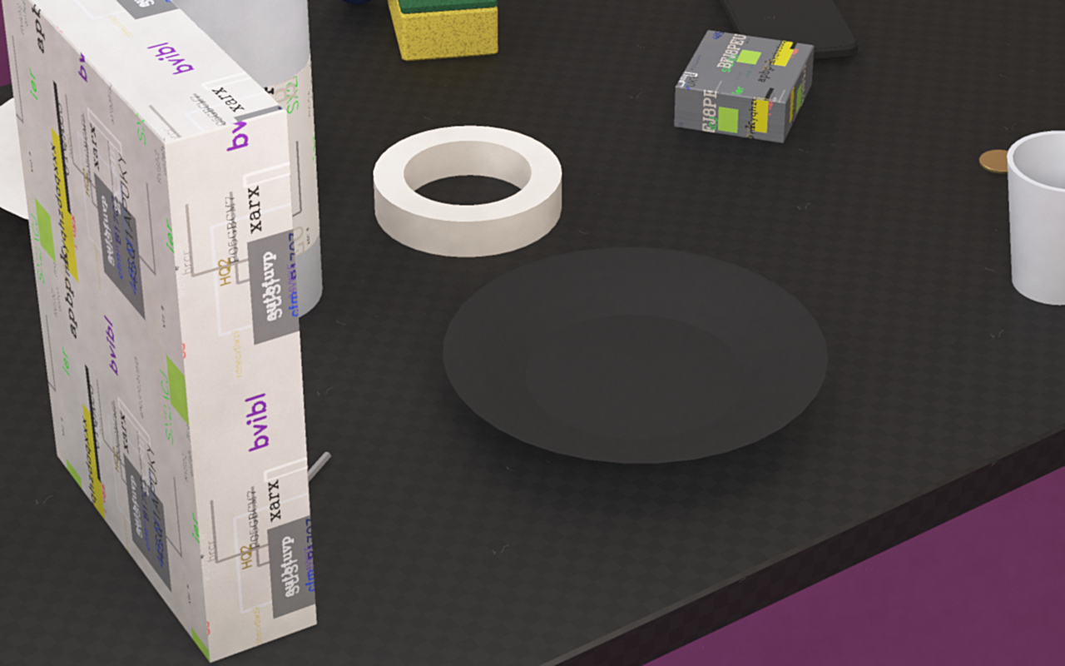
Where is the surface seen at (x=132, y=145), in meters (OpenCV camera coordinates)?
(-0.170, -0.080, 1.164)

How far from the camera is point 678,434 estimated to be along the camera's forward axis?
142.7cm

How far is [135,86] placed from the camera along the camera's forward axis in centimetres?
116.7

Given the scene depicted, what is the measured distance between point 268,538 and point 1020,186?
49.1 cm

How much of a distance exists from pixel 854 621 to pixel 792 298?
905 millimetres

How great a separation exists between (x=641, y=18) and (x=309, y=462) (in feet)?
1.750

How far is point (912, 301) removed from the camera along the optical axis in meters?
1.541

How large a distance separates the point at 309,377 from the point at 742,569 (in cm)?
27.8

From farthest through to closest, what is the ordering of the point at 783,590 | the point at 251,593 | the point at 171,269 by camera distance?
1. the point at 783,590
2. the point at 251,593
3. the point at 171,269

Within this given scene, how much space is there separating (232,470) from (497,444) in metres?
0.228

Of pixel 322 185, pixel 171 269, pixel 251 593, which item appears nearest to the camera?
pixel 171 269

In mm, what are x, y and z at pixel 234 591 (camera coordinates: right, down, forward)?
(-139, 120, 1268)

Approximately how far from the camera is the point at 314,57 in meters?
1.785

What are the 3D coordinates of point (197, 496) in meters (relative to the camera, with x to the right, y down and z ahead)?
(-0.151, 0.074, 1.229)

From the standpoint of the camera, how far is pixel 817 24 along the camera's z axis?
180.4 centimetres

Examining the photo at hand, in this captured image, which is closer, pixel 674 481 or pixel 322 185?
pixel 674 481

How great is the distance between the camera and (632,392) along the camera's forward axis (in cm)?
146.0

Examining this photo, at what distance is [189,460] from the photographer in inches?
48.08

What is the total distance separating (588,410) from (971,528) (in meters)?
1.095

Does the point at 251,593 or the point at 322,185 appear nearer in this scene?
the point at 251,593

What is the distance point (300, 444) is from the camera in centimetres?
124.5

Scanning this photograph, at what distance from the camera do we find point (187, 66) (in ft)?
3.878

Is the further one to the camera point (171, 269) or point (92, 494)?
point (92, 494)
